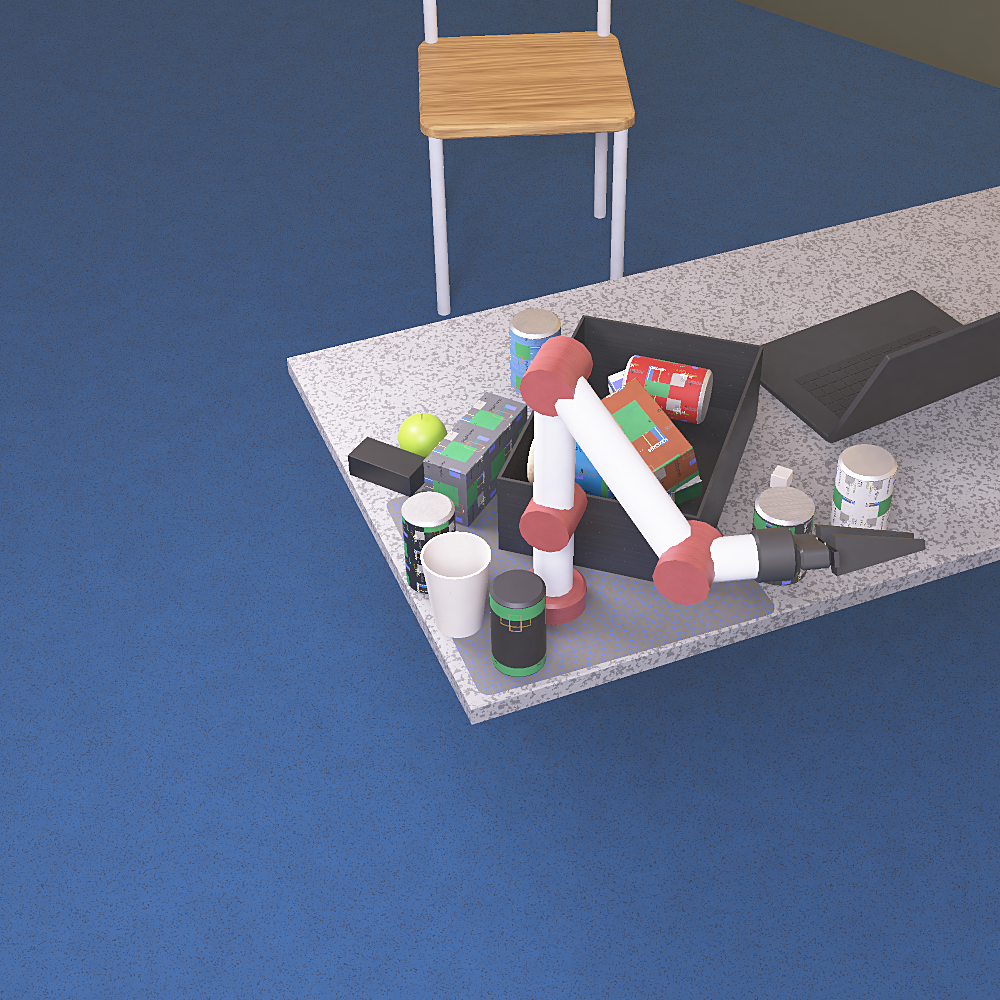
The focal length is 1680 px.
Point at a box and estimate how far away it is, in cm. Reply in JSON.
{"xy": [387, 466], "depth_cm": 227.2}
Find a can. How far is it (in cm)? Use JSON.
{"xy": [518, 622], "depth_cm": 195.4}
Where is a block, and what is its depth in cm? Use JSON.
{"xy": [781, 477], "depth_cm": 225.9}
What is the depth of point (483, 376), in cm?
248.5
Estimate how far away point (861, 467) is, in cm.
213.4
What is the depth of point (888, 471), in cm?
212.7
